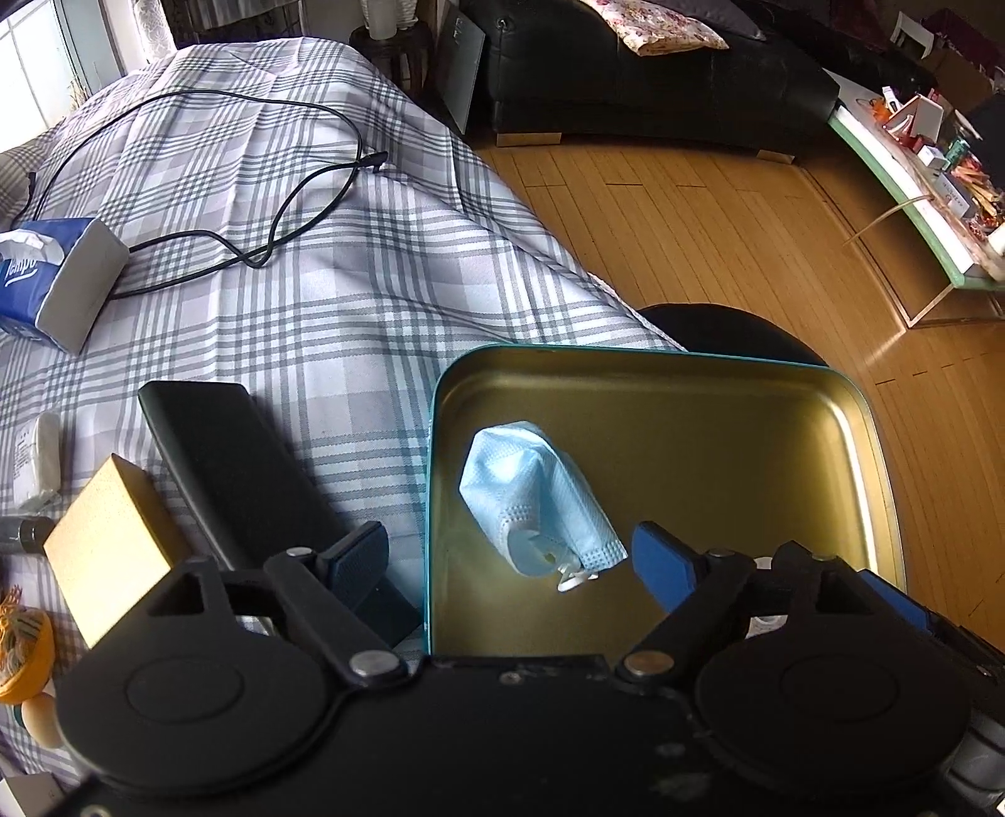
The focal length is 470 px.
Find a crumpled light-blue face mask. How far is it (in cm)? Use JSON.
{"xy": [534, 496], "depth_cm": 19.2}
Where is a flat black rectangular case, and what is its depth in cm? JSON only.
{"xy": [233, 465], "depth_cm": 18.4}
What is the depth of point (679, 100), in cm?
87.4
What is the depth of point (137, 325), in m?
0.258
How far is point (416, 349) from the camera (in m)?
0.287
